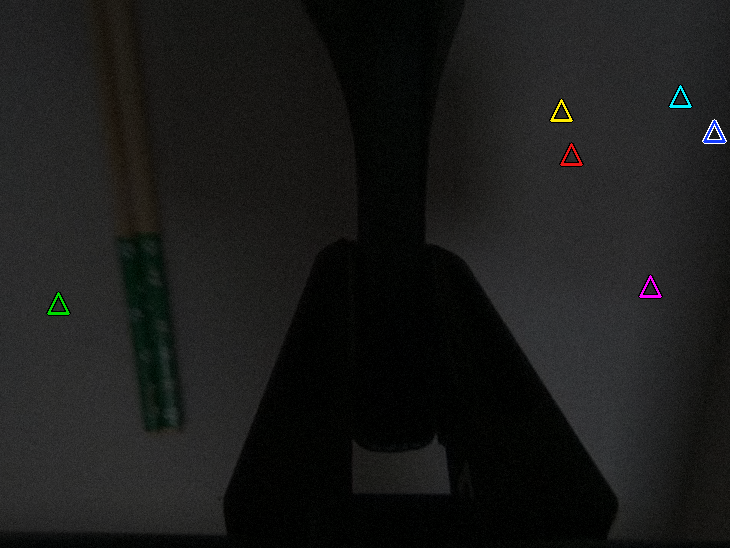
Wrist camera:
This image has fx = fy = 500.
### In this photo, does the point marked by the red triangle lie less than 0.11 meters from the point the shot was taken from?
No.

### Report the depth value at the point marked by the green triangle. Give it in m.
0.179

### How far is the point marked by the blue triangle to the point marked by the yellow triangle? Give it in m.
0.050

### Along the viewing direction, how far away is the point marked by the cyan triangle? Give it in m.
0.158

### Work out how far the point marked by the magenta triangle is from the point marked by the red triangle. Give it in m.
0.054

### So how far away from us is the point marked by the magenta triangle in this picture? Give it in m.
0.173

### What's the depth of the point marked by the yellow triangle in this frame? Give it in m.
0.158

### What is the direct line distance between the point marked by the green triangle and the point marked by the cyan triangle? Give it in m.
0.224

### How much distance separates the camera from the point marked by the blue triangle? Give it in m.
0.160

